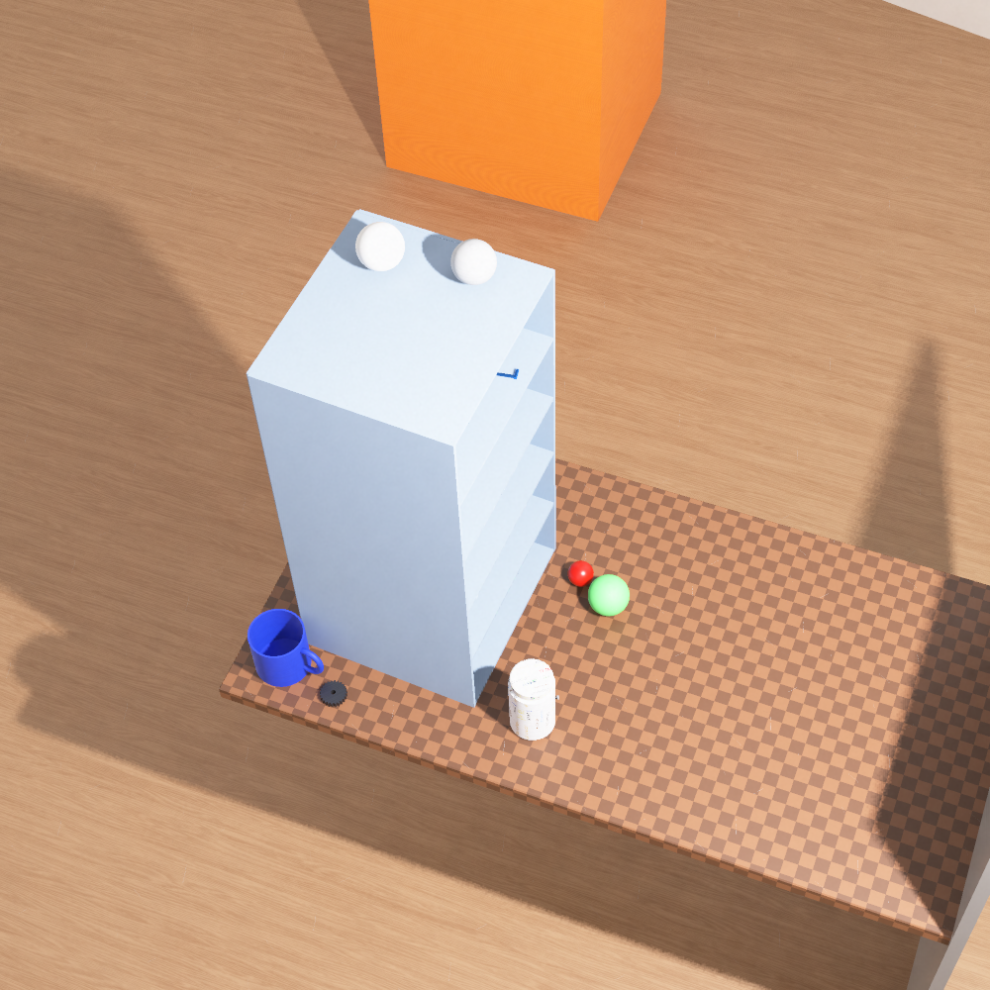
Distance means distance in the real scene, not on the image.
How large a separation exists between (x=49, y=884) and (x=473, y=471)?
5.037 feet

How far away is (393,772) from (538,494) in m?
0.920

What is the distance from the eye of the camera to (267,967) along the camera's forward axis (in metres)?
3.346

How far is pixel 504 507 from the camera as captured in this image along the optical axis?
2719mm

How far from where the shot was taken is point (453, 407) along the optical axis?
231.6 cm

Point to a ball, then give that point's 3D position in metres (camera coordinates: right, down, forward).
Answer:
(473,261), at (-0.028, -0.310, 2.390)

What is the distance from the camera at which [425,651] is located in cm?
275.6

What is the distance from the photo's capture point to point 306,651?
281.0 cm

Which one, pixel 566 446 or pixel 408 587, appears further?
pixel 566 446

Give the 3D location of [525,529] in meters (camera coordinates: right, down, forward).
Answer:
(0.048, 0.054, 2.859)

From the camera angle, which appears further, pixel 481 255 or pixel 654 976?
pixel 654 976

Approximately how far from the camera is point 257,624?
2847 millimetres

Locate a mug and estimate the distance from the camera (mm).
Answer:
[281, 648], 2902 mm

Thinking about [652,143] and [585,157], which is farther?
[652,143]

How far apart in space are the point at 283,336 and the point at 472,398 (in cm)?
27.7

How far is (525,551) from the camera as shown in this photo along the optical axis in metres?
2.833

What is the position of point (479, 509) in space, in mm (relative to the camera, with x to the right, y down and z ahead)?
(-22, 20, 2553)

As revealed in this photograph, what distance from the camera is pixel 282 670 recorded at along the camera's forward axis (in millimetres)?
2826

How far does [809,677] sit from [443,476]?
2.688 ft
